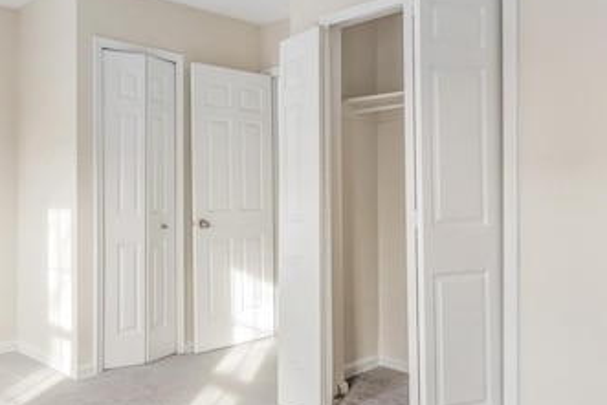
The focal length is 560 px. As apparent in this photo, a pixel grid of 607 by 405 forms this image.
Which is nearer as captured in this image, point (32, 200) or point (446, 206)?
point (446, 206)

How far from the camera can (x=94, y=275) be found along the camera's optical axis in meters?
3.62

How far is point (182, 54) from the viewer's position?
13.7ft

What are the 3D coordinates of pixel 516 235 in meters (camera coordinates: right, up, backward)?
(0.92, -0.14, -2.66)

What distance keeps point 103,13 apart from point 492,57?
2.52 meters

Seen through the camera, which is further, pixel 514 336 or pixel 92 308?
pixel 92 308

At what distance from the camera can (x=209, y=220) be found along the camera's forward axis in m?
4.23

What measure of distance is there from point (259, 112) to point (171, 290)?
5.26 feet

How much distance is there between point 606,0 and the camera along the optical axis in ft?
7.98

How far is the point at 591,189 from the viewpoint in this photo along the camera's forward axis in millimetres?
2478

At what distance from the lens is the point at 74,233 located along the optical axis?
3549mm

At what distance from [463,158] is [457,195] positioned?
6.5 inches

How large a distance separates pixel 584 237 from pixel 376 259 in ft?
5.63

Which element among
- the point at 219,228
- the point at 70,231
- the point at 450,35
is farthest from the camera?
the point at 219,228

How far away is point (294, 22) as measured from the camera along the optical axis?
3.43 m

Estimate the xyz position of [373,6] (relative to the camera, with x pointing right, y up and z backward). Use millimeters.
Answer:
(355, 1056, -3058)

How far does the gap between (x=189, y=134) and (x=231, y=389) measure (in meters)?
1.87

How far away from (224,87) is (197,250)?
129 centimetres

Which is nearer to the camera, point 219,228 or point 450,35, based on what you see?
point 450,35

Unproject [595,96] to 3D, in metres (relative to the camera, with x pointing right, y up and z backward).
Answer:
(1.16, 0.43, -2.46)

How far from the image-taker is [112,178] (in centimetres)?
372

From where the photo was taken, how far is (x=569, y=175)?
2.53 m

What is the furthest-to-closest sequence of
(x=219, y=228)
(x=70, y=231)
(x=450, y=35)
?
(x=219, y=228), (x=70, y=231), (x=450, y=35)
